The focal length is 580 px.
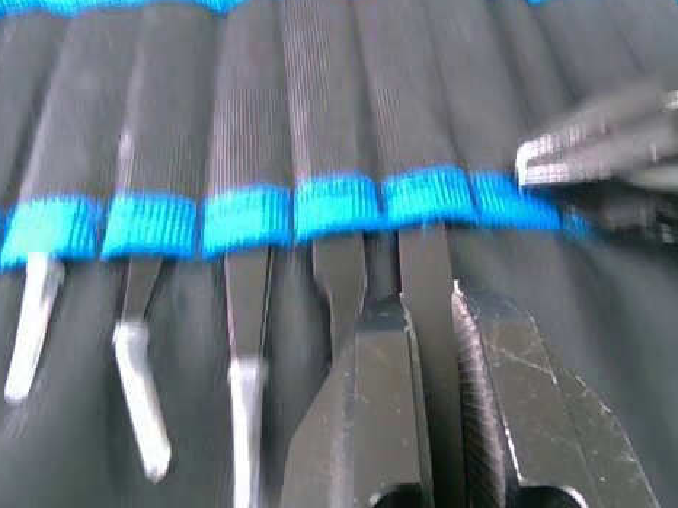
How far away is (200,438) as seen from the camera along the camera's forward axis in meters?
0.100

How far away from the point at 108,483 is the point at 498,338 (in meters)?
0.070

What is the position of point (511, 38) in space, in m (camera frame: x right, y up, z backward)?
(0.047, 0.058, -0.151)

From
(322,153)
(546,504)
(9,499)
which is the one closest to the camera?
(546,504)

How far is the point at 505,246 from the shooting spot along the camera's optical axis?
0.114 m

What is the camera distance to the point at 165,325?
4.28 inches

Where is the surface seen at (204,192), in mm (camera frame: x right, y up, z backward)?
(-28, 13, -122)

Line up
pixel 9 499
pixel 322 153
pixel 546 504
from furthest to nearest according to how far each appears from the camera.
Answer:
pixel 322 153
pixel 9 499
pixel 546 504

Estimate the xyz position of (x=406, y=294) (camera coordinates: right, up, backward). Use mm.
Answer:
(11, -7, -95)

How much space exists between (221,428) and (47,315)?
40mm

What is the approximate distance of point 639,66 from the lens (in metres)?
0.149

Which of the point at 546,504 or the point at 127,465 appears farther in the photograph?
the point at 127,465

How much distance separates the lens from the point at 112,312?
109mm

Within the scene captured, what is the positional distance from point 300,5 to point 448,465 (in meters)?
0.125

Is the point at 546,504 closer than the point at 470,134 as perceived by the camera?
Yes

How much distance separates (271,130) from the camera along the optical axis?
128mm

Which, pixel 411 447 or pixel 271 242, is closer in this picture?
pixel 411 447

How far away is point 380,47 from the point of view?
0.144 metres

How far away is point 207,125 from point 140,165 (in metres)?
0.018

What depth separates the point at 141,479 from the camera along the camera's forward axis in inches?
3.85

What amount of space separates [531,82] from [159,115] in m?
0.092

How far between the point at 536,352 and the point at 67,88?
0.123 metres

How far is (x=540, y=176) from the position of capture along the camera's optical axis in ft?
0.380
